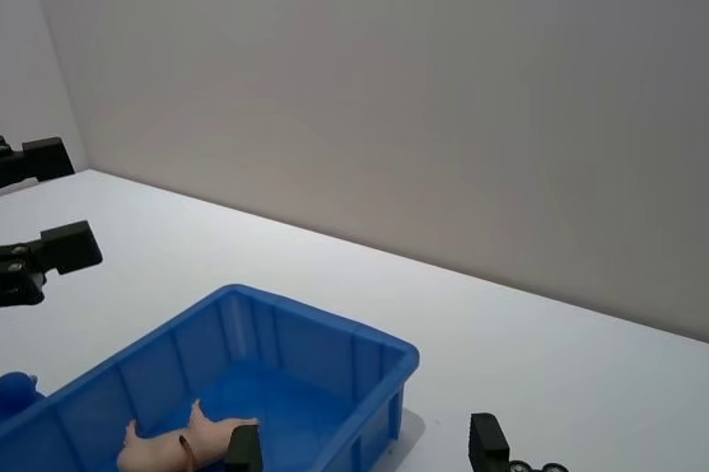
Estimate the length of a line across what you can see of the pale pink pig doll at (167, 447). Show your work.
True span ≈ 9.2 cm
Opposite edges: (118, 463), (256, 419)
Span in the image = √((256 - 118)² + (463 - 419)²) = 145 px
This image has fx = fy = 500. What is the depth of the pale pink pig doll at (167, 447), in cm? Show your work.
Depth = focal length × true span / span in the image = 500 × 9.2 / 145 = 31.7 cm
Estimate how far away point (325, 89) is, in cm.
54.6
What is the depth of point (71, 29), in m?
0.726
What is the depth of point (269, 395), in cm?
40.1
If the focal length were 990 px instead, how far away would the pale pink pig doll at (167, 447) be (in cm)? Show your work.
Depth = focal length × true span / span in the image = 990 × 9.2 / 145 = 62.8 cm
